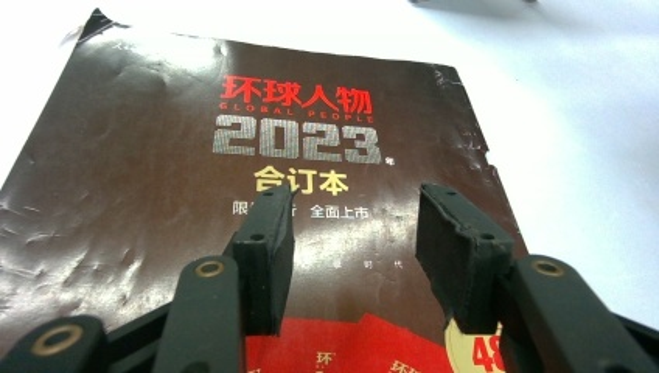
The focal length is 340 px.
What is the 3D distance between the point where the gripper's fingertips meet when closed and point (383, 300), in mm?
38

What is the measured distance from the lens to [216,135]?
148 mm

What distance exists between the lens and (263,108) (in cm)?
16.2

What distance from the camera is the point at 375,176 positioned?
0.155m

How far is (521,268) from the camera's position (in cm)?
6.5

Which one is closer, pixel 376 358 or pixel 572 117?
pixel 376 358

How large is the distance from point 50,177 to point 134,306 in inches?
2.34

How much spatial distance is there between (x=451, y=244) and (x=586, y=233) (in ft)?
0.433

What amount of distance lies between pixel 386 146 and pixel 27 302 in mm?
147

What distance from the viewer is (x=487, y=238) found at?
72 millimetres

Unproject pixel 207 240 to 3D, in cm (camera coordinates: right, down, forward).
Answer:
(-4.5, 2.0, 12.3)

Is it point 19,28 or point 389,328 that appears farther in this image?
point 19,28

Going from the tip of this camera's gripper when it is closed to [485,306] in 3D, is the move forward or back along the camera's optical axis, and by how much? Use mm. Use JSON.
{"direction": "back", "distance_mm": 41}

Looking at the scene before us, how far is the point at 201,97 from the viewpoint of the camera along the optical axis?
0.518ft

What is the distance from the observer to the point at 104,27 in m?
0.168

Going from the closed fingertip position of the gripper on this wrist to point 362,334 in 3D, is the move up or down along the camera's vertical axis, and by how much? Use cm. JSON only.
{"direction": "down", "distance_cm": 4.4}

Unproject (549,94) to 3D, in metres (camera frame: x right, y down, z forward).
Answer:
(0.153, -0.065, 0.233)

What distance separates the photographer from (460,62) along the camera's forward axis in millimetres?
227

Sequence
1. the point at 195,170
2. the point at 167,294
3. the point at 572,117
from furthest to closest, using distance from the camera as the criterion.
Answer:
the point at 572,117
the point at 195,170
the point at 167,294

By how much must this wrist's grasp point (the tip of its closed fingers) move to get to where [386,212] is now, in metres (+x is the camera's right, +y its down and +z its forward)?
(0.015, 0.004, 0.033)

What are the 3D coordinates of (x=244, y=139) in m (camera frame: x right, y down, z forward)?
(-0.038, -0.021, 0.151)

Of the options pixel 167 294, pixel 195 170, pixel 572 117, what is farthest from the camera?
pixel 572 117

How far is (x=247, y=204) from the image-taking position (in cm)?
13.4

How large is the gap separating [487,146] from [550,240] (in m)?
0.057

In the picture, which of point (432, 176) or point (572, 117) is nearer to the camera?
point (432, 176)

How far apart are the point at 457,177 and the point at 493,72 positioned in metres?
0.110

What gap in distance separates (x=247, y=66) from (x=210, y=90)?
2.7 centimetres
